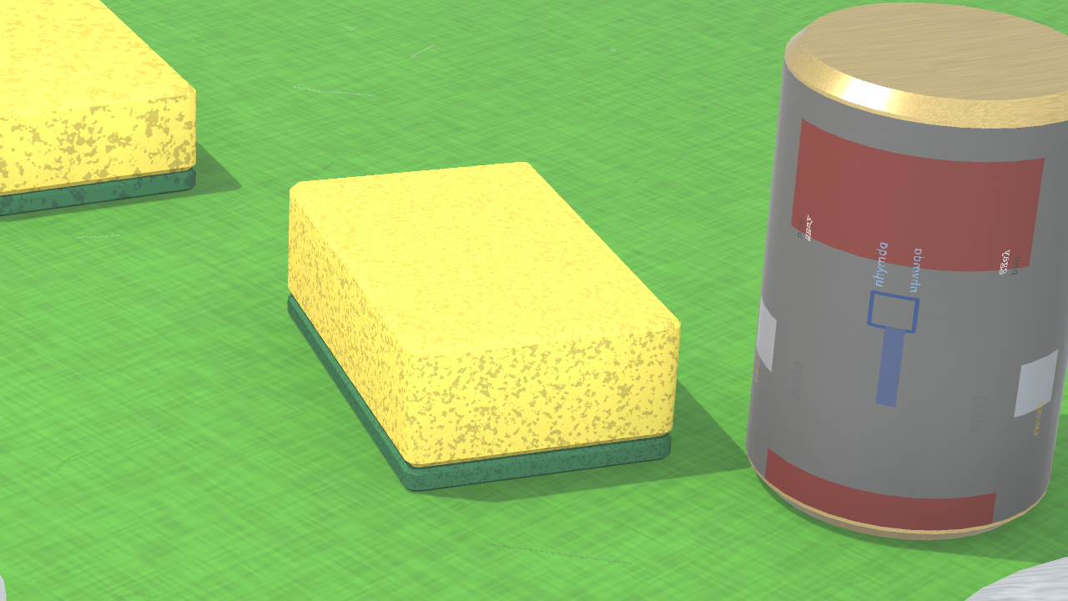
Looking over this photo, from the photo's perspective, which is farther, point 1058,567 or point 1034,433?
point 1034,433

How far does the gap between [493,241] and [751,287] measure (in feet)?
0.343

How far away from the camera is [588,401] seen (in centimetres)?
64.6

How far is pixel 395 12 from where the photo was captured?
95.7 cm

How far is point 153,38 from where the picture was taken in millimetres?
918

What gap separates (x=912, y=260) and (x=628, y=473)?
0.097 meters

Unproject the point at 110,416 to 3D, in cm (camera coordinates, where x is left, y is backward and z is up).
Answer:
(10.5, -66.7, -2.9)

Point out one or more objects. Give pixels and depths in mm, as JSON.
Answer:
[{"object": "sponge", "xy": [480, 325], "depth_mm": 637}]

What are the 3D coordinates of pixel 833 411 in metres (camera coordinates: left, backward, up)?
(-0.069, -0.621, -0.026)

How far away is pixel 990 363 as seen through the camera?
0.611 metres

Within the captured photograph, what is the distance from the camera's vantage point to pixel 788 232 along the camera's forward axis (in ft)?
2.033

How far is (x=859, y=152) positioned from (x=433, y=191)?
0.497 ft

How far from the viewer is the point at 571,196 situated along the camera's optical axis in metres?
0.811

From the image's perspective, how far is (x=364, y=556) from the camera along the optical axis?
24.09 inches

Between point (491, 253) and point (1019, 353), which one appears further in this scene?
point (491, 253)

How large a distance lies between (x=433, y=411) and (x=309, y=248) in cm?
8.5

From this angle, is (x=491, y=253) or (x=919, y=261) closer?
(x=919, y=261)

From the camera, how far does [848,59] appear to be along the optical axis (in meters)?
0.606
